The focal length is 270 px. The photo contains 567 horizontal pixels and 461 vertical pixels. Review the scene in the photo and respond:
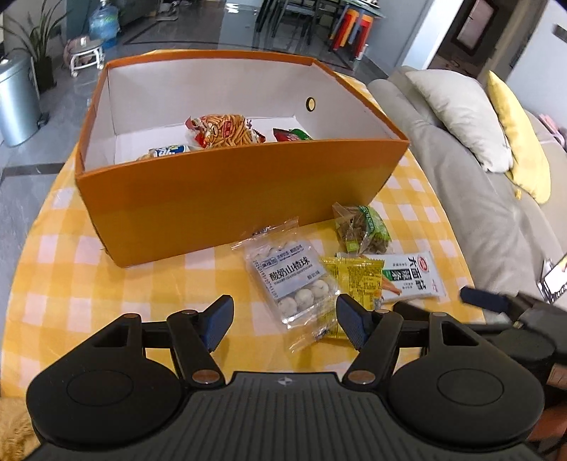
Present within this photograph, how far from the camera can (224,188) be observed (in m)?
0.19

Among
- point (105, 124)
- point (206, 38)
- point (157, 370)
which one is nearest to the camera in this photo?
point (157, 370)

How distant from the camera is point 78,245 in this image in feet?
0.66

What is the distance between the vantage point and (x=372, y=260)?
26.0cm

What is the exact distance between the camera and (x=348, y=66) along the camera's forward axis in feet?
6.97

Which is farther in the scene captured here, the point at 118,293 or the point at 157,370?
the point at 118,293

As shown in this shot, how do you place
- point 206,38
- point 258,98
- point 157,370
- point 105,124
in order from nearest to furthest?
point 157,370, point 105,124, point 258,98, point 206,38

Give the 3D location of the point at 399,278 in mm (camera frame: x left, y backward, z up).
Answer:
(-125, -272, -45)

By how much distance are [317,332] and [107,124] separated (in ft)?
1.03

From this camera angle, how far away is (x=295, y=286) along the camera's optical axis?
0.754 ft

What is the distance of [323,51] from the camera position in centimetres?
222.7

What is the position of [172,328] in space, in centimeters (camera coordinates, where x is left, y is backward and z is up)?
(4.1, -8.6, -3.2)

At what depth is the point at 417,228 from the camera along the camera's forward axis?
0.34 metres

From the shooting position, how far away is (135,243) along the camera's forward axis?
0.625ft

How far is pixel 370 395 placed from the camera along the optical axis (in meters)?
0.05

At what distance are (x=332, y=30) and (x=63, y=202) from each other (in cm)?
326.4

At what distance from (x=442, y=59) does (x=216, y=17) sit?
2918mm

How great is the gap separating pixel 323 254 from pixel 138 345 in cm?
22.6

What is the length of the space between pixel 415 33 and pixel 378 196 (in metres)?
2.31

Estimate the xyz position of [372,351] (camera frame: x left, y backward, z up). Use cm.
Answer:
(-2.7, -7.3, -3.4)

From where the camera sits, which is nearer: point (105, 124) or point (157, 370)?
point (157, 370)

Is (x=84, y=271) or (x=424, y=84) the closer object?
(x=84, y=271)

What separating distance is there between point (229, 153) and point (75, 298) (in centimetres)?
18.6
